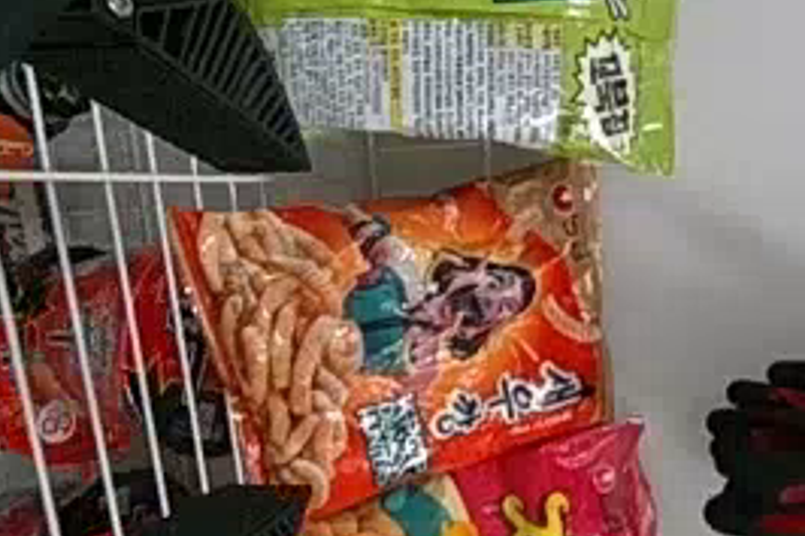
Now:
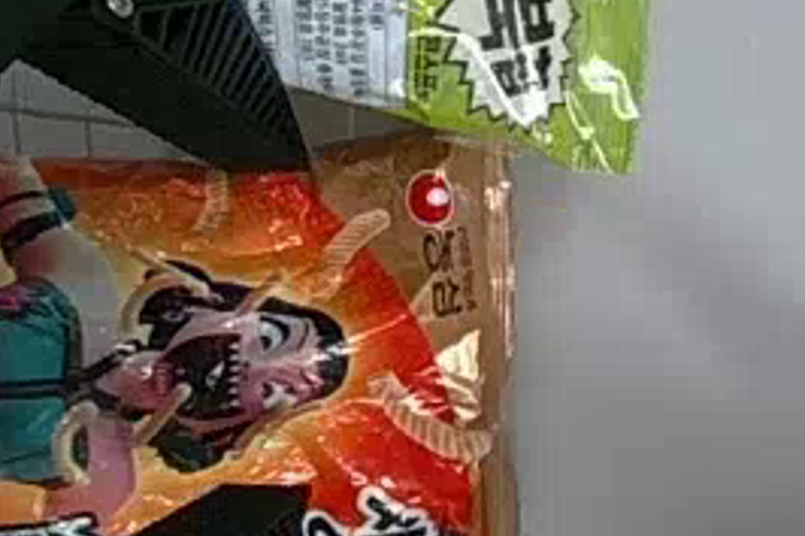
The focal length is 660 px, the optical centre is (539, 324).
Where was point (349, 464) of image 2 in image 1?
[534, 350]
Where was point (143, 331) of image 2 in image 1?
[434, 286]
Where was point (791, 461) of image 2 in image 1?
[762, 314]
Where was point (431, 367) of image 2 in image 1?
[569, 292]
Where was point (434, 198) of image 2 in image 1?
[564, 197]
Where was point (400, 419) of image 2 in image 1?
[556, 322]
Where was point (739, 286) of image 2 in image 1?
[722, 225]
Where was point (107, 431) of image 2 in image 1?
[426, 341]
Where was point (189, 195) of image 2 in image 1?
[437, 212]
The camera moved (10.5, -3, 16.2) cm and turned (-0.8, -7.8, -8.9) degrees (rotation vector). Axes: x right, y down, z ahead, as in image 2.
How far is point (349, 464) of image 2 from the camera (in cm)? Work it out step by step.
Match in image 1: (534, 350)
Lens distortion: small
Corrected for the turn = (534, 350) rotated by (0.8, 7.8, 8.9) degrees = (621, 347)
Shift in x = 621 - 349 = 272 px
Pixels from centre = 621 - 539 = 82 px
Depth = (focal length · move right - pixels from centre · move ahead) / shift = (660 · 10.5 - 82 · 16.2) / 272 = (6930 - 1328.4) / 272 = 5601.6 / 272 = 20.6 cm
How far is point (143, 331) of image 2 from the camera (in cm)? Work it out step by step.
Match in image 1: (434, 286)
Lens distortion: small
Corrected for the turn = (434, 286) rotated by (0.8, 7.8, 8.9) degrees = (532, 269)
Shift in x = 532 - 143 = 389 px
Pixels from centre = 532 - 539 = -7 px
Depth = (focal length · move right - pixels from centre · move ahead) / shift = (660 · 10.5 - (-7) · 16.2) / 389 = (6930 - (-113.4)) / 389 = 7043.4 / 389 = 18.1 cm
